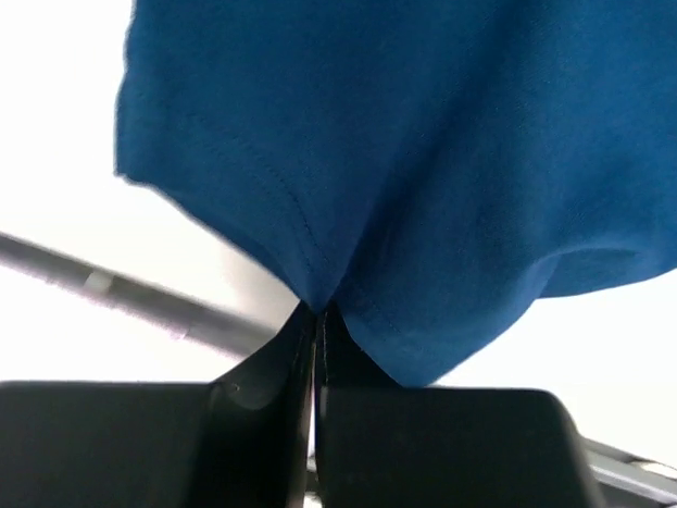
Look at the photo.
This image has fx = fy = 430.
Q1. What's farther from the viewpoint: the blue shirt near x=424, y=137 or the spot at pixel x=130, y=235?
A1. The spot at pixel x=130, y=235

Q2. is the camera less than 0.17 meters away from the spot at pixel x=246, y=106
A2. Yes

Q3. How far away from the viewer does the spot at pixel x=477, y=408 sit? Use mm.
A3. 32 millimeters

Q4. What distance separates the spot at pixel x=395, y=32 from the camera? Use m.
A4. 0.093 meters

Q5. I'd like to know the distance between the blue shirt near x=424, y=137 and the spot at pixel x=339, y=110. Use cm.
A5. 2.3 centimeters

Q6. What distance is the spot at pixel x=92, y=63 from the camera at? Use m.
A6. 0.105 meters

